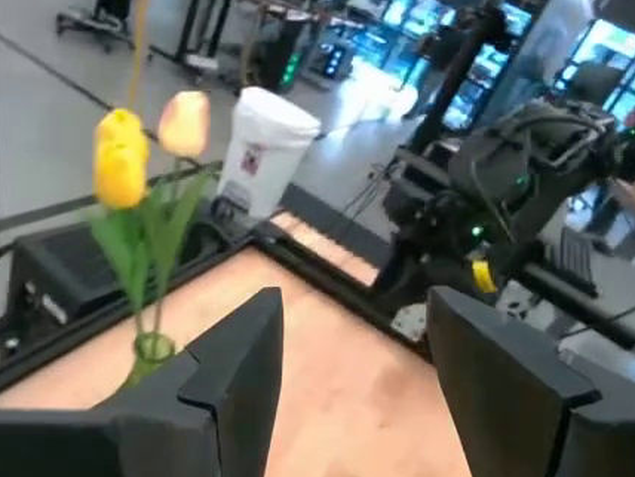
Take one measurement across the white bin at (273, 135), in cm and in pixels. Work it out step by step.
True span ≈ 41.0 cm
Edges: (231, 137), (293, 172)
Span in the image = √((293 - 231)² + (172 - 137)²) = 71 px
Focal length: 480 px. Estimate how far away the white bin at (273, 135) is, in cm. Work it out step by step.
Depth = focal length × true span / span in the image = 480 × 41.0 / 71 = 277.2 cm
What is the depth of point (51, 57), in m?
3.78
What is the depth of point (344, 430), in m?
0.60
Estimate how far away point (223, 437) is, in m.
0.06
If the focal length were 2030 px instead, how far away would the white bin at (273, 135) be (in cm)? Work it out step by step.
Depth = focal length × true span / span in the image = 2030 × 41.0 / 71 = 1172.3 cm
